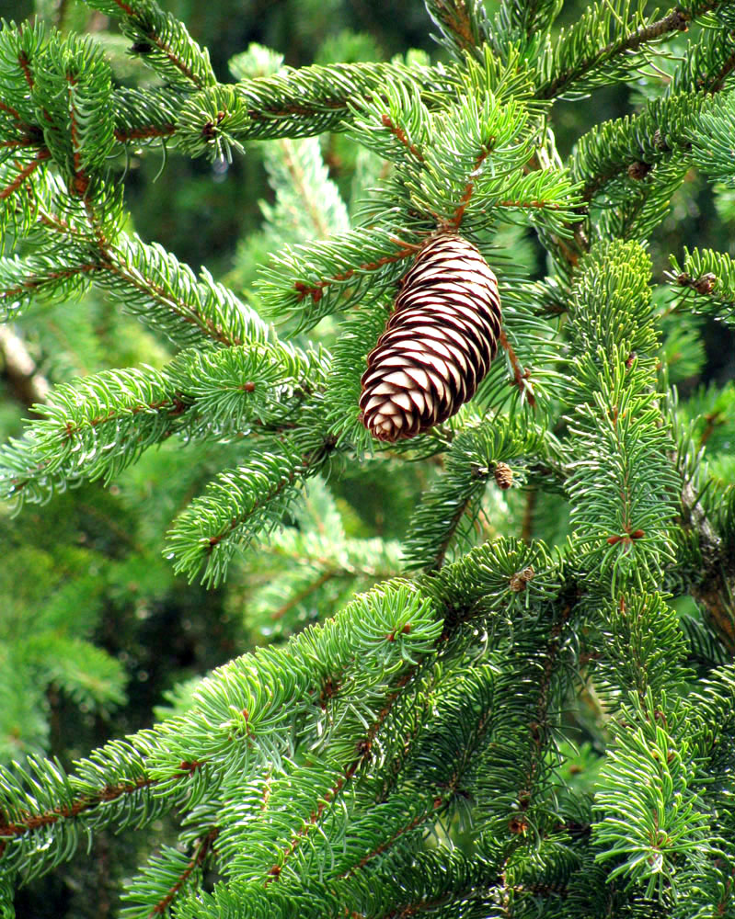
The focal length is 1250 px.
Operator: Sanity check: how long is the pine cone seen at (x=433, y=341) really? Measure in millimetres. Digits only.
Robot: 102
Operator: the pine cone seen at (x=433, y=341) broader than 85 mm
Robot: No
